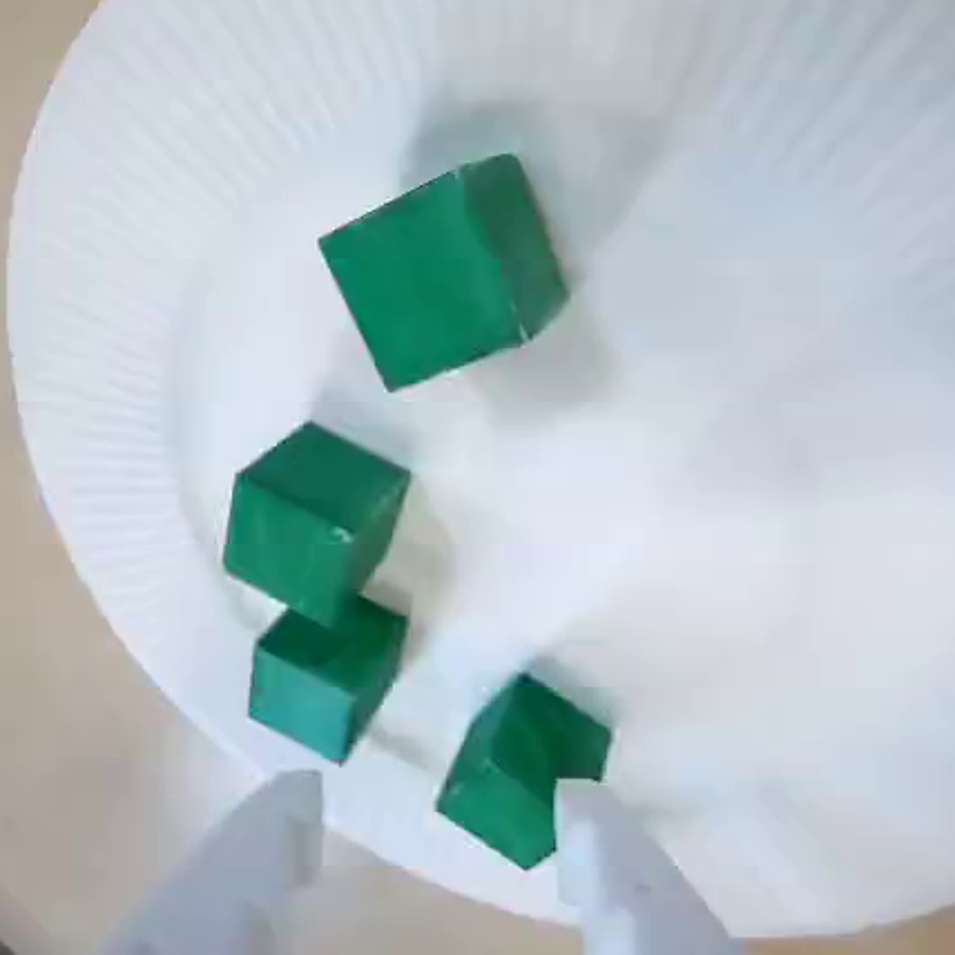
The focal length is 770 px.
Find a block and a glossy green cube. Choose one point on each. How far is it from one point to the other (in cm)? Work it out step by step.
Block: pixel (451, 277), depth ≈ 9.1 cm
Glossy green cube: pixel (317, 505), depth ≈ 11.7 cm
Difference in the image plane ≈ 3.1 cm
Depth difference = 11.7 - 9.1 = 2.6 cm
Distance = sqrt(difference in the image plane^2 + depth difference^2) = sqrt(3.1^2 + 2.6^2) = 4.0 cm
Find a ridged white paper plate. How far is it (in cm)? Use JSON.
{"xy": [797, 500], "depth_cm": 10.9}
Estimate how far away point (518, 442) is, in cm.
12.0
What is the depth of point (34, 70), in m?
0.12
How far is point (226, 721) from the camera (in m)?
0.18
